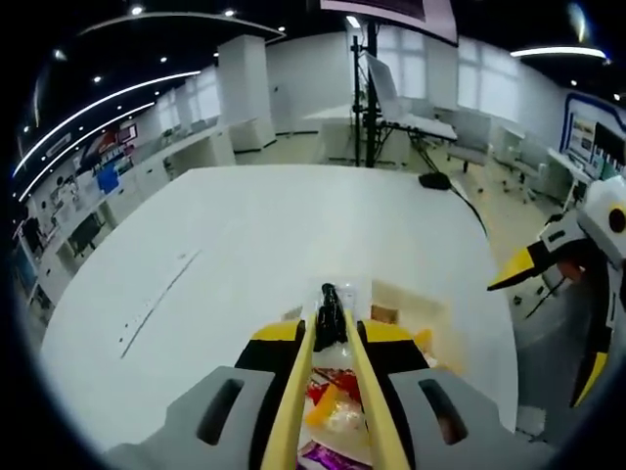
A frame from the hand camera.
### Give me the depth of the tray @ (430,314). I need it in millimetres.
about 217 mm

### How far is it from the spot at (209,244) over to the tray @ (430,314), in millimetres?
about 418 mm

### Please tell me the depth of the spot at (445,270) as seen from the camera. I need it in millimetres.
about 291 mm

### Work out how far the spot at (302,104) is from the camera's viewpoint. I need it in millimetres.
about 3836 mm

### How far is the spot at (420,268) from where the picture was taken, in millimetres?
about 301 mm

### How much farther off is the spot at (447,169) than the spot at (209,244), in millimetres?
about 2055 mm

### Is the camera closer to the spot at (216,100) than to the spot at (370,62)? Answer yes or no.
no

